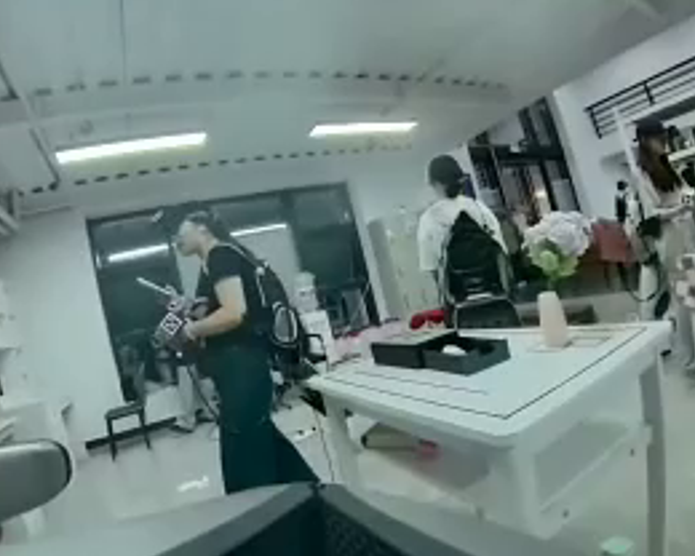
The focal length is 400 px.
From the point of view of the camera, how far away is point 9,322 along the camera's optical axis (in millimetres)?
3116

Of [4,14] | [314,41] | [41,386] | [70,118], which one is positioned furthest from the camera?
[41,386]

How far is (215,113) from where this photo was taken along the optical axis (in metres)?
3.52

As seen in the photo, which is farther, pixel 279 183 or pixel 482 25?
pixel 279 183

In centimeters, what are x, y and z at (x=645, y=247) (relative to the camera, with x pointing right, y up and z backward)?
(183.3, 20.3, -219.1)

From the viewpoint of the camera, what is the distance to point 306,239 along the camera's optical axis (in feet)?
16.73

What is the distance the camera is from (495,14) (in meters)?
2.95

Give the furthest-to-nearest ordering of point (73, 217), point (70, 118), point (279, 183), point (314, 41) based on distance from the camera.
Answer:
point (279, 183), point (73, 217), point (314, 41), point (70, 118)

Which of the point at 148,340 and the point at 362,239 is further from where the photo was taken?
the point at 362,239

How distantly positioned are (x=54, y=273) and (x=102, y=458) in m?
2.09

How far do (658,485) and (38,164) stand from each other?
15.587ft

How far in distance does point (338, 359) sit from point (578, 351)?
4.00 metres

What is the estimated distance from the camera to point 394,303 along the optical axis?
17.133ft

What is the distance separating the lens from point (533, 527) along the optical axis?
1.809ft

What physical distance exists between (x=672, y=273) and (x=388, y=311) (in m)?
3.62

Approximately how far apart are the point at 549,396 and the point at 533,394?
0.04m

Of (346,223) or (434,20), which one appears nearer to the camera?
(434,20)

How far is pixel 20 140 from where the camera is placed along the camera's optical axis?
2747 millimetres

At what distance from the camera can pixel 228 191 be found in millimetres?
4821

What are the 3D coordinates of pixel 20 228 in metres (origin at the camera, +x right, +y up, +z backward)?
(-3.613, 0.586, -3.696)

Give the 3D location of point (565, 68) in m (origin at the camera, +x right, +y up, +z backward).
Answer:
(2.354, 2.267, -3.843)

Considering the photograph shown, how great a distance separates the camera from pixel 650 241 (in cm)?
214.6

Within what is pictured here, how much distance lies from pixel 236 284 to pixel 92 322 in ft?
11.46
